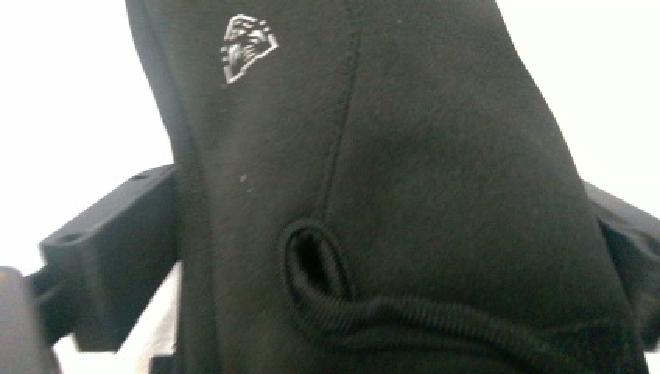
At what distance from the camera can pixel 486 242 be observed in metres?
0.07

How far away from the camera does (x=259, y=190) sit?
3.27 inches

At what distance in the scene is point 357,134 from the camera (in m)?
0.08

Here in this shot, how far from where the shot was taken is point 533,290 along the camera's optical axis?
6.3 centimetres

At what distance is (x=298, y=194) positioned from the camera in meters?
0.08

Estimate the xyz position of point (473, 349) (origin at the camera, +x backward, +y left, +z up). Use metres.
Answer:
(-0.061, -0.026, -0.030)

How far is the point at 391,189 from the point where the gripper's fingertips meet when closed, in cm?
3.9

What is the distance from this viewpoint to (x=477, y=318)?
6.2 centimetres

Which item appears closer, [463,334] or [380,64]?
[463,334]

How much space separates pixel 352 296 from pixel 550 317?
37 mm

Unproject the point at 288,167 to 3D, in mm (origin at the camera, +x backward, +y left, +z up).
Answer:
(-81, 10, 5)

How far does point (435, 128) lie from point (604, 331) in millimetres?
50

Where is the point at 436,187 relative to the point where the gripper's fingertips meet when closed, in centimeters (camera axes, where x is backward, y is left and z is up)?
(4.1, -1.2, 0.6)

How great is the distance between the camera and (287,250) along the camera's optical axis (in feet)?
0.24

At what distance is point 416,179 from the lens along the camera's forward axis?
0.07 meters

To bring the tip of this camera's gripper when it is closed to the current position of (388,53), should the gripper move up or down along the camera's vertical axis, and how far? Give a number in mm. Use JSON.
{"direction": "up", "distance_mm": 40}

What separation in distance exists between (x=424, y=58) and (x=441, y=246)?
48mm

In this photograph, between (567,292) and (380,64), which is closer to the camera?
(567,292)

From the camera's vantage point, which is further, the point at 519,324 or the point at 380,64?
the point at 380,64

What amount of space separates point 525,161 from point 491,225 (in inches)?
0.67

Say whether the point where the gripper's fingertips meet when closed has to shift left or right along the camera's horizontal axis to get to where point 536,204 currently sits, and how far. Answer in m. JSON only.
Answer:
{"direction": "right", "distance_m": 0.032}

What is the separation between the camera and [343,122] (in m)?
0.08

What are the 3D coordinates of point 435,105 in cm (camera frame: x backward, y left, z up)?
(-7.8, -2.5, 1.9)

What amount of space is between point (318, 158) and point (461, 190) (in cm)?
3.2

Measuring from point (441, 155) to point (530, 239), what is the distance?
0.02 meters
